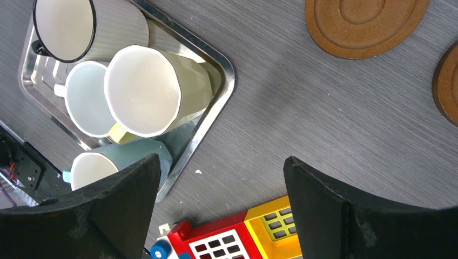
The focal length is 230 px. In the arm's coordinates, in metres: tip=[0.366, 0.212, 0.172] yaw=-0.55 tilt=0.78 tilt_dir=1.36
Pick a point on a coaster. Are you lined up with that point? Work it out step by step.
Coaster: pixel (358, 28)
Going straight down, the gripper lands at: (261, 128)
Error right in the picture: about 0.099 m
Error up in the picture: about 0.110 m
Picture right, in the arm's axes = (cos(yaw), sin(yaw)) = (cos(-0.55), sin(-0.55)) = (0.853, -0.523)
Picture up, in the arm's axes = (-sin(yaw), cos(yaw)) = (0.523, 0.853)
Move = error right * picture right + error up * picture up = 0.099 * (0.853, -0.523) + 0.110 * (0.523, 0.853) = (0.142, 0.042) m
Target = tip + move = (0.366, 0.212) + (0.142, 0.042) = (0.508, 0.254) m
Length of the move = sqrt(0.142^2 + 0.042^2) = 0.148 m
Lined up (within 0.02 m)? 0.148 >= 0.02, so no
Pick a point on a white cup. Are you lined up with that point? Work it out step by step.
White cup: pixel (86, 29)
Going straight down, the gripper lands at: (261, 128)
Error right in the picture: about -0.175 m
Error up in the picture: about 0.112 m
Picture right, in the arm's axes = (cos(yaw), sin(yaw)) = (cos(-0.55), sin(-0.55)) = (0.853, -0.523)
Picture up, in the arm's axes = (-sin(yaw), cos(yaw)) = (0.523, 0.853)
Move = error right * picture right + error up * picture up = -0.175 * (0.853, -0.523) + 0.112 * (0.523, 0.853) = (-0.091, 0.187) m
Target = tip + move = (0.366, 0.212) + (-0.091, 0.187) = (0.275, 0.399) m
Length of the move = sqrt((-0.091)^2 + 0.187^2) = 0.208 m
Lined up (within 0.02 m)? 0.208 >= 0.02, so no
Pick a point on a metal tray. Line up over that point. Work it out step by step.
Metal tray: pixel (43, 72)
Going straight down, the gripper lands at: (261, 128)
Error right in the picture: about -0.387 m
Error up in the picture: about 0.083 m
Picture right, in the arm's axes = (cos(yaw), sin(yaw)) = (cos(-0.55), sin(-0.55)) = (0.853, -0.523)
Picture up, in the arm's axes = (-sin(yaw), cos(yaw)) = (0.523, 0.853)
Move = error right * picture right + error up * picture up = -0.387 * (0.853, -0.523) + 0.083 * (0.523, 0.853) = (-0.287, 0.273) m
Target = tip + move = (0.366, 0.212) + (-0.287, 0.273) = (0.079, 0.485) m
Length of the move = sqrt((-0.287)^2 + 0.273^2) = 0.396 m
Lined up already (within 0.02 m)? 0.396 >= 0.02, so no
